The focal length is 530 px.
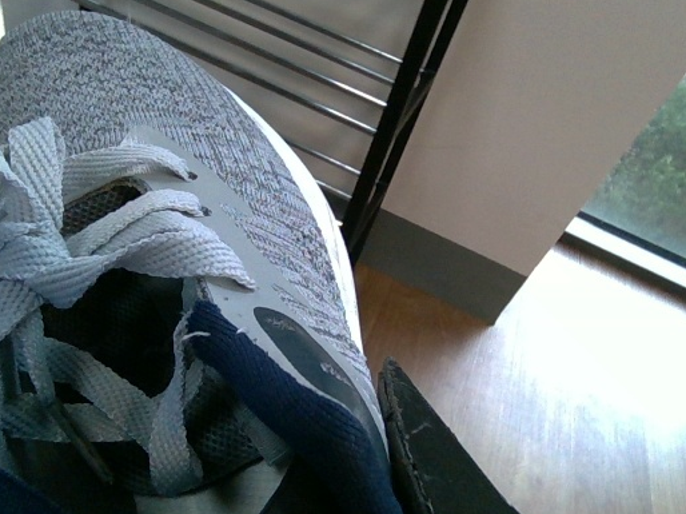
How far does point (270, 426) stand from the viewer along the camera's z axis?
69 mm

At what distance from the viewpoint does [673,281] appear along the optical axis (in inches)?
43.20

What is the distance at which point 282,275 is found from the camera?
10.2 centimetres

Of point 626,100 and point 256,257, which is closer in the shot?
point 256,257

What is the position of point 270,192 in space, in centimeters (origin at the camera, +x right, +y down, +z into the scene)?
(-1.8, -1.6, 13.1)

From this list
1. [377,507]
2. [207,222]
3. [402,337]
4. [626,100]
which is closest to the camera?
[377,507]

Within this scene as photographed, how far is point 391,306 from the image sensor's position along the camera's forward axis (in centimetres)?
83.8

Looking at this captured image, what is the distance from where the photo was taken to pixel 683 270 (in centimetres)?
113.0

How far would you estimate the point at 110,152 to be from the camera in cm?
11.4

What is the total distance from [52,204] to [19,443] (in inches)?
1.80

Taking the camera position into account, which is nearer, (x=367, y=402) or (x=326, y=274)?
(x=367, y=402)

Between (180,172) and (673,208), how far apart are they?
1158 millimetres

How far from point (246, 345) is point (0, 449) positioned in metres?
0.058

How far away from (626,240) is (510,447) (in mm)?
640

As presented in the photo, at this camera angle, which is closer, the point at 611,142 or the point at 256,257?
the point at 256,257

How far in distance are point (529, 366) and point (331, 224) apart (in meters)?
0.775

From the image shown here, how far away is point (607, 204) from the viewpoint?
3.549ft

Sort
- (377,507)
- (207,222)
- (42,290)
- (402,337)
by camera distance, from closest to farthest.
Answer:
(377,507)
(42,290)
(207,222)
(402,337)

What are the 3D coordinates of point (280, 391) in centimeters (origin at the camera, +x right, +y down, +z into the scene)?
(-0.8, 1.8, 6.9)

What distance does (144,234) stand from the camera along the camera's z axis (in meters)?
0.093

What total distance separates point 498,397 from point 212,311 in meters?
0.763

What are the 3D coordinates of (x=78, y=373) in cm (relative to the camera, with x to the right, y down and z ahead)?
(-5.5, 2.4, 10.8)

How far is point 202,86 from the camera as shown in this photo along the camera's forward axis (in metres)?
0.148
